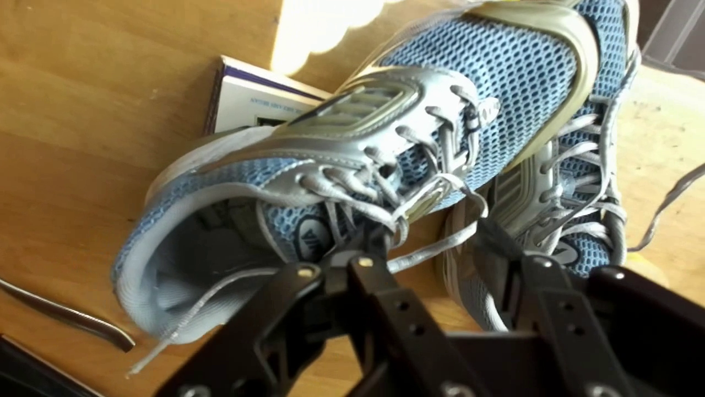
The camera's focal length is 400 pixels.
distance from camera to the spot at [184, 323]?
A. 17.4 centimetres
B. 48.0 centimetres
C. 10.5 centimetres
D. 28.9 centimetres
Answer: A
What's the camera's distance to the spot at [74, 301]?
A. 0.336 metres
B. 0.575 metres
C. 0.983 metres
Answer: A
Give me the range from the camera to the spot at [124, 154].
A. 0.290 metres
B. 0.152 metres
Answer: A
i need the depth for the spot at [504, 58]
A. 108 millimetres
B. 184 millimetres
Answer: B
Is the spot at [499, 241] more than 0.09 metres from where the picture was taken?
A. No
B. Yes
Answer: B
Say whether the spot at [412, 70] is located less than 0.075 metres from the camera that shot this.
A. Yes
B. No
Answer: B
